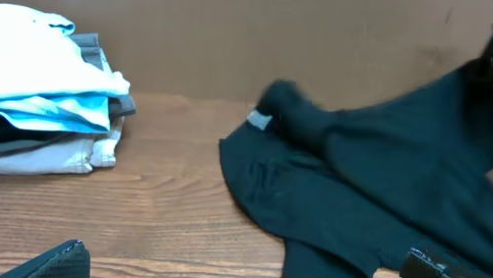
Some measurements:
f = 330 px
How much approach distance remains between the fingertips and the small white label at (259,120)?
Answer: Approx. 39.3 cm.
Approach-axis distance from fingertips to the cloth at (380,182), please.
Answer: Approx. 27.6 cm.
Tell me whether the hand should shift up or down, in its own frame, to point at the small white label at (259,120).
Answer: Down.
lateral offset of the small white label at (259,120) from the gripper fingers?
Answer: 1.6 cm right.
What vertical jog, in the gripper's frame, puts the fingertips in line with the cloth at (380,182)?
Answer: 15.3 cm down.
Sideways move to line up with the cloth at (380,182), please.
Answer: 16.4 cm right.
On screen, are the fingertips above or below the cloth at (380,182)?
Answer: Below.
